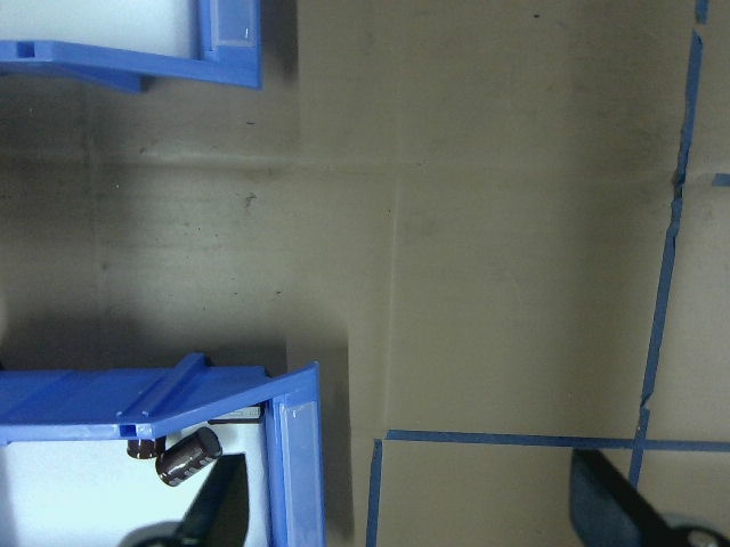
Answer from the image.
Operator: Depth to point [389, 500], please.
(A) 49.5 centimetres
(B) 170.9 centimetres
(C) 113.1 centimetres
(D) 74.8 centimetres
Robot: A
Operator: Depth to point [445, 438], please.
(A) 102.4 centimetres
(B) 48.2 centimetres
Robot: B
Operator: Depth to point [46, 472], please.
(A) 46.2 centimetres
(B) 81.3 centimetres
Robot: A
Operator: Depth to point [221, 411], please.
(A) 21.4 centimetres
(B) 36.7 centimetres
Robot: B
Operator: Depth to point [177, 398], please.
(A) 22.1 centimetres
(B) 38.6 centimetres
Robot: B
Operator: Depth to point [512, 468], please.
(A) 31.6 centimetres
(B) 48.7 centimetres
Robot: B
